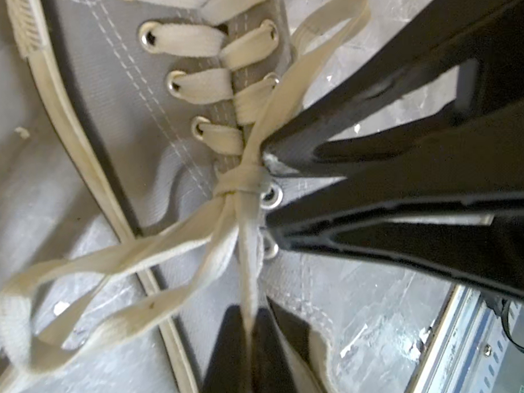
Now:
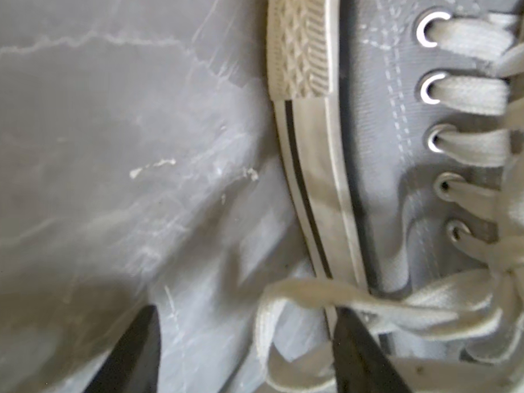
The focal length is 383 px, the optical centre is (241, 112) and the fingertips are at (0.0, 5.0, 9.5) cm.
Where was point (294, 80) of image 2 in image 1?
[20, 38]
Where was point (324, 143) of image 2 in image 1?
[54, 92]
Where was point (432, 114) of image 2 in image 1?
[161, 63]
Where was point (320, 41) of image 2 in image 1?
[24, 0]
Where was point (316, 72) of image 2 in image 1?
[29, 28]
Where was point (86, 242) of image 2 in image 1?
out of view
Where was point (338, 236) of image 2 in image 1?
[96, 179]
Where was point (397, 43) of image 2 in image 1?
out of view
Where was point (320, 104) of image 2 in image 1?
[41, 57]
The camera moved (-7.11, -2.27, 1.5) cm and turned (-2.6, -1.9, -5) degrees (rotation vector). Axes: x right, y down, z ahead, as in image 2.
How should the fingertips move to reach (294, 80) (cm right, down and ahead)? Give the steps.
Match in image 1: (20, 38)
Lens distortion: small
Corrected for the turn = (20, 38) rotated by (2.6, 1.9, 5) degrees = (42, 3)
Parallax in x = 42 − 294 = -252 px
Pixels from centre = 42 − 241 = -199 px
Depth = (focal length × move right − pixels from centre × move ahead) / parallax = (383 × (-7.11) − (-199) × 1.5) / (-252) = (-2723.13 − (-298.5)) / (-252) = -2424.63 / (-252) = 9.6 cm
Right of the camera = (x − centre x) × depth / focal length = (294 − 241) × 9.6 / 383 = 1.3 cm
Down from the camera = (y − centre y) × depth / focal length = (80 − 112) × 9.6 / 383 = -0.8 cm
From the fingertips = (right, down, depth) − fingertips = (1.3, -0.8, 9.6) − (0.0, 5.0, 9.5) = (1.3, -5.8, 0.1) cm
Between the fingers? no
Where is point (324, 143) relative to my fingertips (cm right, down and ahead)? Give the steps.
Match in image 1: (54, 92)
Lens distortion: small
Corrected for the turn = (54, 92) rotated by (2.6, 1.9, 5) degrees = (72, 59)
Parallax in x = 72 − 324 = -252 px
Pixels from centre = 72 − 241 = -169 px
Depth = (focal length × move right − pixels from centre × move ahead) / parallax = (383 × (-7.11) − (-169) × 1.5) / (-252) = (-2723.13 − (-253.5)) / (-252) = -2469.63 / (-252) = 9.8 cm
Right of the camera = (x − centre x) × depth / focal length = (324 − 241) × 9.8 / 383 = 2.1 cm
Down from the camera = (y − centre y) × depth / focal length = (143 − 112) × 9.8 / 383 = 0.8 cm
From the fingertips = (right, down, depth) − fingertips = (2.1, 0.8, 9.8) − (0.0, 5.0, 9.5) = (2.1, -4.2, 0.3) cm
Between the fingers? no
